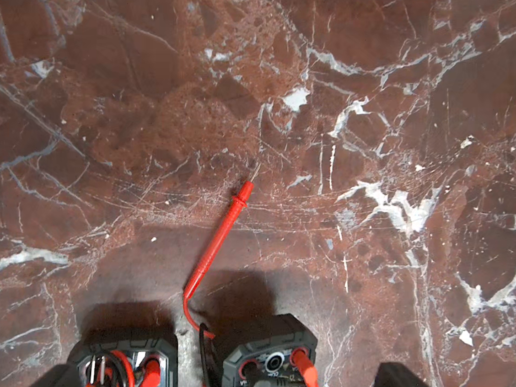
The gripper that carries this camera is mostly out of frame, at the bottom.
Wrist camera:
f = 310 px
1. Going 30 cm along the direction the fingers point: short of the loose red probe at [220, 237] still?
No
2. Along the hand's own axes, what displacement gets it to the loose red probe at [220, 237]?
0.4 cm left; 2.8 cm down; 12.1 cm forward
